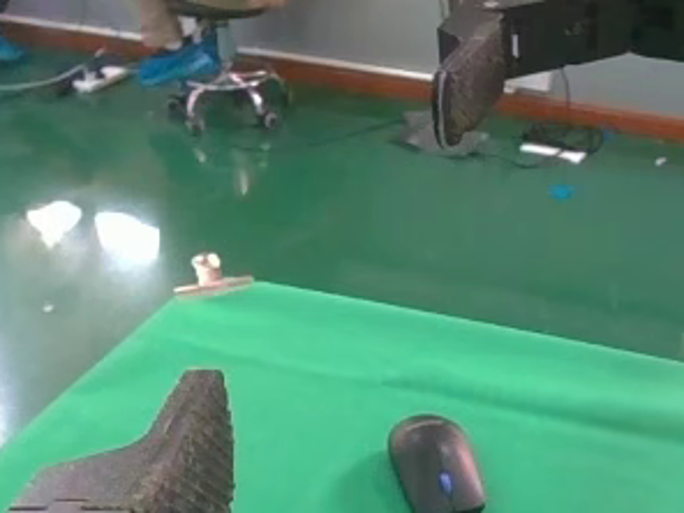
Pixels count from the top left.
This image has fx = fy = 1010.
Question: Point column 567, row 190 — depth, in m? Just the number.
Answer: 2.82

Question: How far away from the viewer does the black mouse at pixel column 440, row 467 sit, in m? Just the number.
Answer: 0.71

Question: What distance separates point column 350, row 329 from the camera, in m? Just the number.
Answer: 0.93

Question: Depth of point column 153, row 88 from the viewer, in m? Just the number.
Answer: 3.65

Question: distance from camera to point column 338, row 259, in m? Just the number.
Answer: 2.54

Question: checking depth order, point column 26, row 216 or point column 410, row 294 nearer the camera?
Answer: point column 410, row 294

